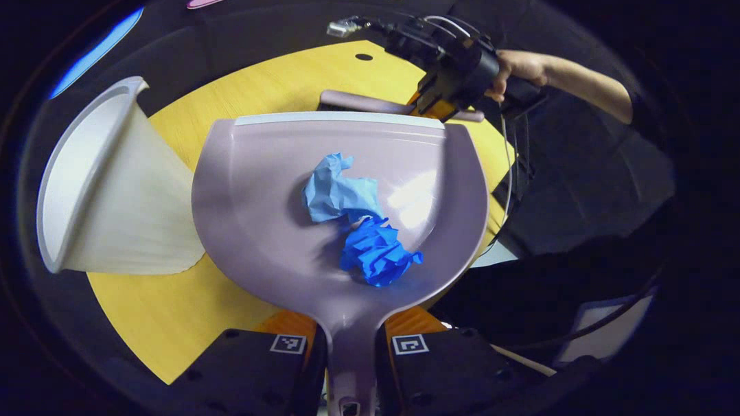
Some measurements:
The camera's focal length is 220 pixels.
What's the camera depth reading for pixel (279, 195), in m? Use a full sentence.
The camera is separated from pixel (279, 195) by 0.148 meters.
Quick check: how far is pixel (279, 61) from pixel (281, 254), in m? Use a full sentence.
The Euclidean distance from pixel (279, 61) to pixel (281, 254) measures 0.504 meters.
So how far away from us is pixel (279, 61) in this picture, in m? Use a full sentence.
In this image, the depth of pixel (279, 61) is roughly 0.369 meters.
What's nearer the camera in this picture, pixel (388, 156) or pixel (262, 109)? Use a full sentence.
Between pixel (388, 156) and pixel (262, 109), the one more in the foreground is pixel (388, 156).
Between pixel (420, 189) and pixel (281, 254), what's closest to the camera? Use a full sentence.
Comparing pixel (420, 189) with pixel (281, 254), the nearer to the camera is pixel (281, 254).
What's the camera's distance to pixel (414, 247), in m? Use a full sentence.
From the lens, pixel (414, 247) is about 0.157 meters away.
